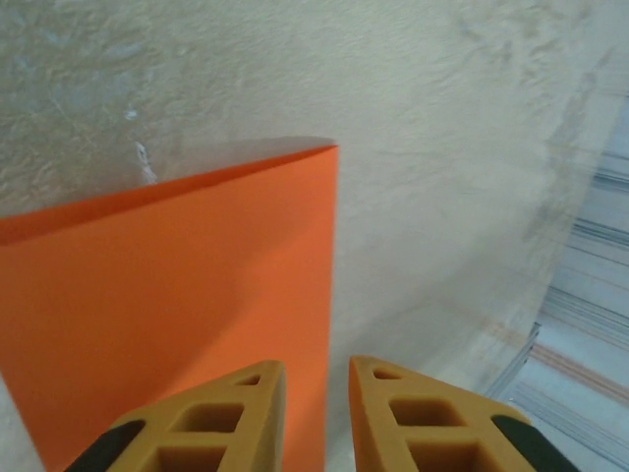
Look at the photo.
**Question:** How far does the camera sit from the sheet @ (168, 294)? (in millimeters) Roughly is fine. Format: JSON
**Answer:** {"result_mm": 92}

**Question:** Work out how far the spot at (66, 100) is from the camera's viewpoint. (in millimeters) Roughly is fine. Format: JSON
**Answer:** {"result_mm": 70}

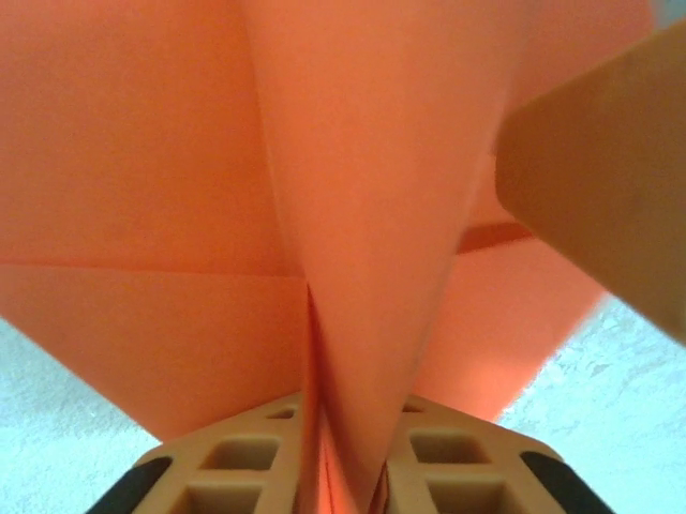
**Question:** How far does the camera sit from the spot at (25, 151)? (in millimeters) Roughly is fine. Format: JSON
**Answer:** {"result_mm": 73}

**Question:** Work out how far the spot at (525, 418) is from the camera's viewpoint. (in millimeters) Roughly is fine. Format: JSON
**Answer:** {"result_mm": 114}

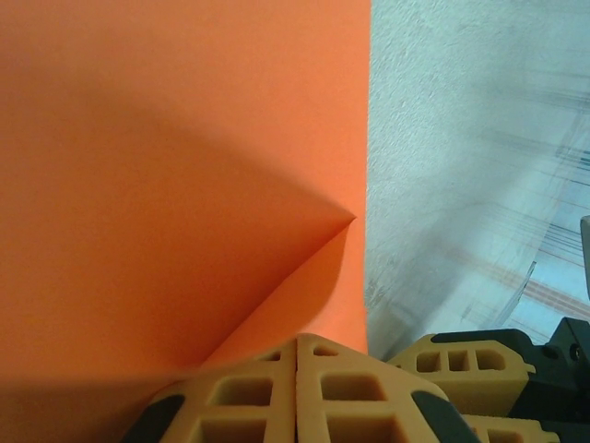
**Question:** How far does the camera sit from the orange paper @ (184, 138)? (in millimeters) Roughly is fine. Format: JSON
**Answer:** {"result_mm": 50}

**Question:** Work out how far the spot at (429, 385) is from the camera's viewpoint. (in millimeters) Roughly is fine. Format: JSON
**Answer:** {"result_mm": 66}

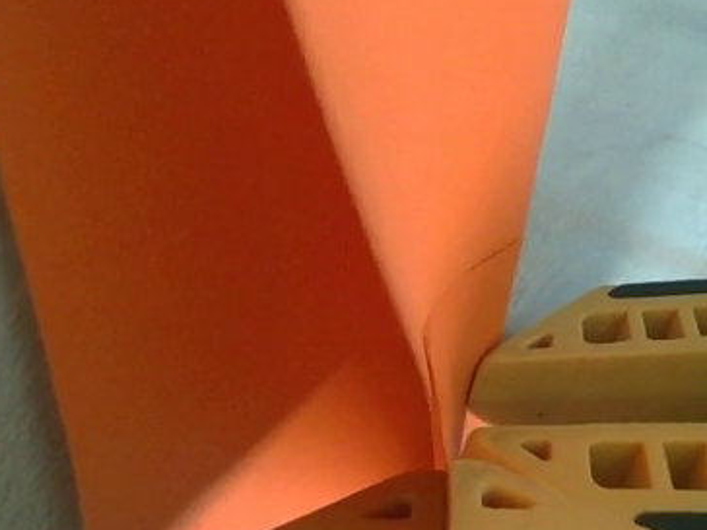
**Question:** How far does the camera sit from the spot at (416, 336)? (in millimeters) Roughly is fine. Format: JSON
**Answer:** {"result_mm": 127}

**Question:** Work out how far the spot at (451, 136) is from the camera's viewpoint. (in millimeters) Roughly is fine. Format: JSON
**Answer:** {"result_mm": 112}

